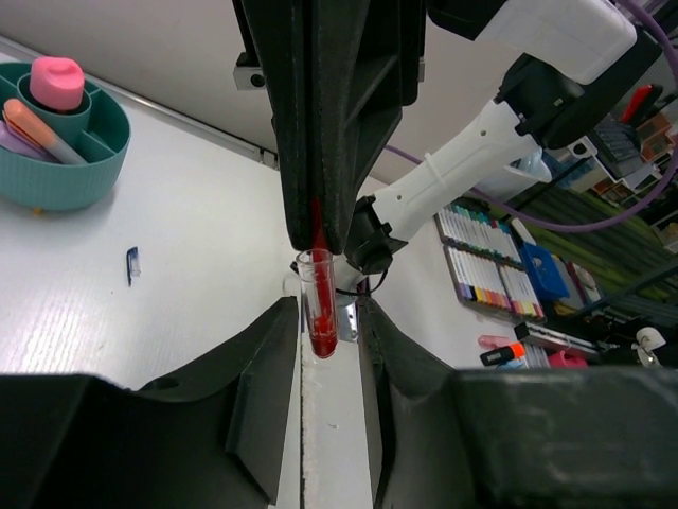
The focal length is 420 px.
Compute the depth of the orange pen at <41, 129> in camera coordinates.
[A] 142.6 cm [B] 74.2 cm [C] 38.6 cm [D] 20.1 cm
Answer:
[C]
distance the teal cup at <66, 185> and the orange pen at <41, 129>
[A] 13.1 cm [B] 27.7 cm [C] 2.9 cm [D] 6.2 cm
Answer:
[D]
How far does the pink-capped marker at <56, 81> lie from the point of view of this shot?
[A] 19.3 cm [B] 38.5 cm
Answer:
[B]
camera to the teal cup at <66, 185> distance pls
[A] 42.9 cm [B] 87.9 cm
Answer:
[A]
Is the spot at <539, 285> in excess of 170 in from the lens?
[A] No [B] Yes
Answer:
[A]
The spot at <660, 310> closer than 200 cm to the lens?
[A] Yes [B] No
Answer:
[B]
